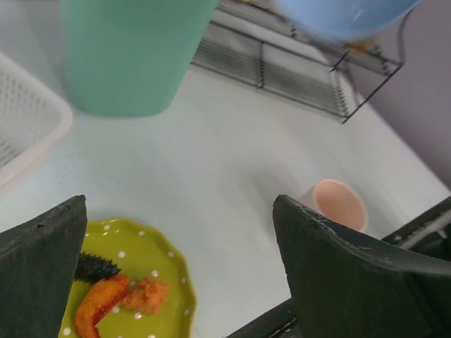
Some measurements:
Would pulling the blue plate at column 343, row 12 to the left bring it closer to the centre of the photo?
yes

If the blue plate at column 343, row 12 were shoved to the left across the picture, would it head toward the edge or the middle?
the middle

